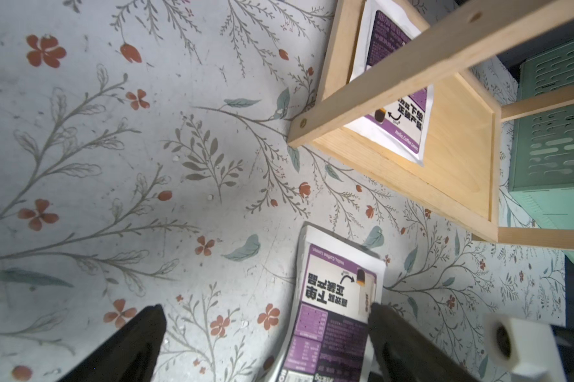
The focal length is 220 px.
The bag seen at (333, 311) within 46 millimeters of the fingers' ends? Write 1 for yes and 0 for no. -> 0
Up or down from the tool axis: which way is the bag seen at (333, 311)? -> down
